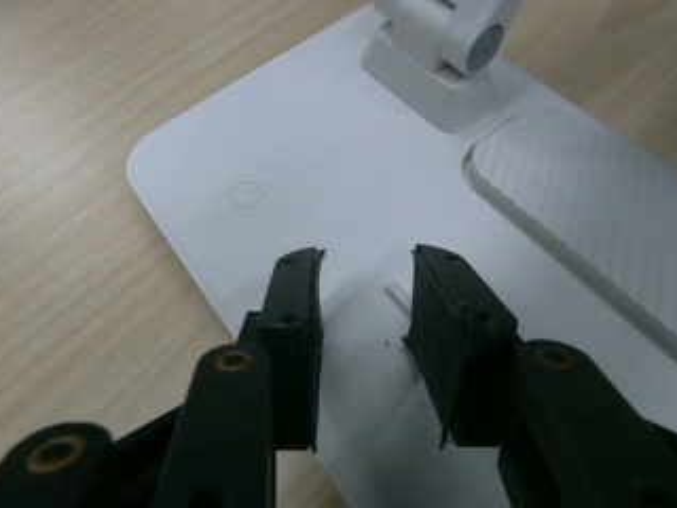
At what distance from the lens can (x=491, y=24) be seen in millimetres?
120

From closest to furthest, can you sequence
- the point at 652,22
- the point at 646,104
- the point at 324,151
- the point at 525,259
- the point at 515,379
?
the point at 515,379 < the point at 525,259 < the point at 324,151 < the point at 646,104 < the point at 652,22

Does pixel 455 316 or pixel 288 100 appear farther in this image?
pixel 288 100

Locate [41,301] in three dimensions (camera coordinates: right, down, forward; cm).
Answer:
(-9.1, 1.5, 13.8)

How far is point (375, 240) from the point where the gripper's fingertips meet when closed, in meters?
0.012

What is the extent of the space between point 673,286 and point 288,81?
0.421ft

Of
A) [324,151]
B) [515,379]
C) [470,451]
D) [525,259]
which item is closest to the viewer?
[515,379]

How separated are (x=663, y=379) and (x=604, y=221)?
0.124 feet

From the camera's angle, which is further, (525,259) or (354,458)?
(525,259)

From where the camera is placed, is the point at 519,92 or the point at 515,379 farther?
the point at 519,92

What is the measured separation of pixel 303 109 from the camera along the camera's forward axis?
15.2 cm

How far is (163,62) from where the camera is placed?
0.191 metres

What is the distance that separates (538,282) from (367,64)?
0.094m

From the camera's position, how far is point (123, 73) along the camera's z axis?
188 millimetres

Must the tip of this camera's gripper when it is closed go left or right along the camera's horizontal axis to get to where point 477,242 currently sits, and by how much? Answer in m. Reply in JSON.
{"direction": "right", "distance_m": 0.027}

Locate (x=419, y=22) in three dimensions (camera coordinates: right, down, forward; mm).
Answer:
(23, -65, 130)

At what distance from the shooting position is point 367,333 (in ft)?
0.340

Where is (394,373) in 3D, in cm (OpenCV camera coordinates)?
(1.2, 2.6, 10.0)

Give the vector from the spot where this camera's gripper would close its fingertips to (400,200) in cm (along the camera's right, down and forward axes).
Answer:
(0.9, -2.2, 1.3)

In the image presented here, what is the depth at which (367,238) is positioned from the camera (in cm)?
11.9

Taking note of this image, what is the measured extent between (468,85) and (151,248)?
10.8 cm

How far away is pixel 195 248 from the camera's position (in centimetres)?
12.2

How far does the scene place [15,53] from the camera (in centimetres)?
19.8

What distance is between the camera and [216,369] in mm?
64

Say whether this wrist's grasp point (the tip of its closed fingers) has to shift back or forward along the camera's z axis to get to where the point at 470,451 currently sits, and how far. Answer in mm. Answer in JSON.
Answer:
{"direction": "back", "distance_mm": 23}

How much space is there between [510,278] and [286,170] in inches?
2.74
